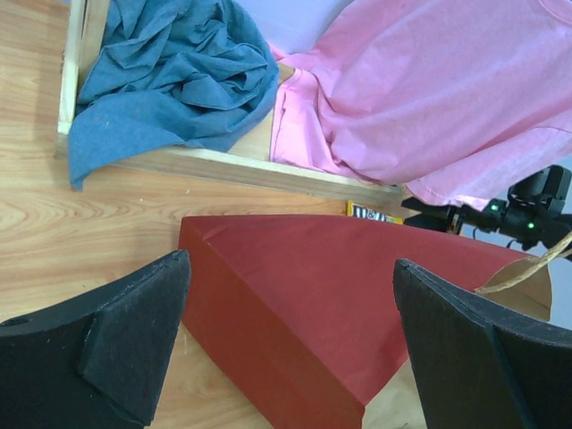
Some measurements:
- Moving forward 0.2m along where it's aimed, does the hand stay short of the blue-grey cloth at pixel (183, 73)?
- Yes.
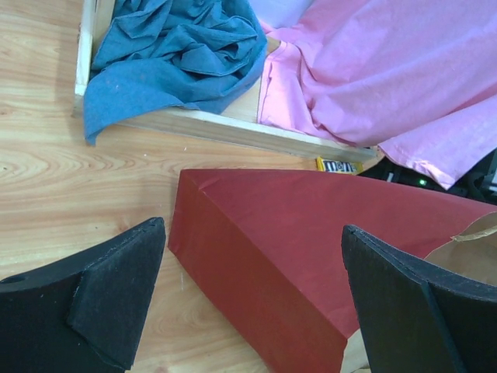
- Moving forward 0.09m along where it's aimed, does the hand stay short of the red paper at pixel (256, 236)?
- No.
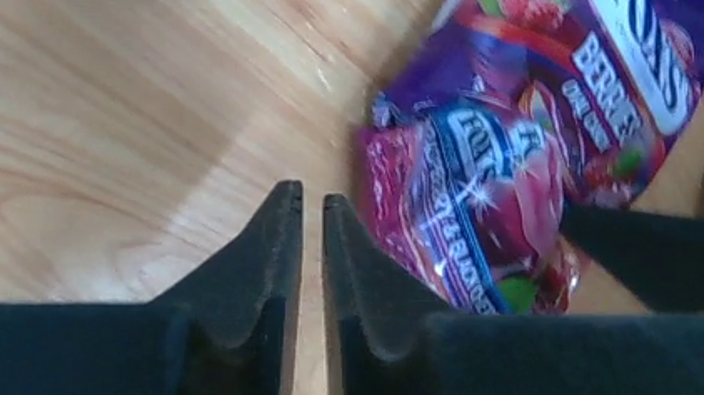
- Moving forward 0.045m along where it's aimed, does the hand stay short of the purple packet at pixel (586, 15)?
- Yes.
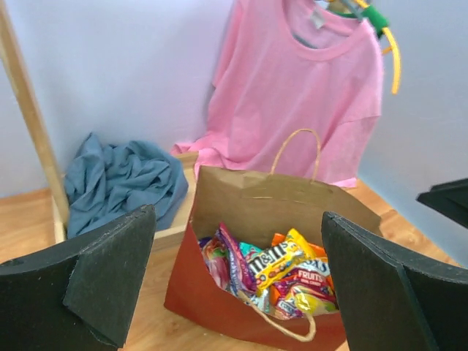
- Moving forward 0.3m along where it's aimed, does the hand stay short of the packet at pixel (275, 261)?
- No.
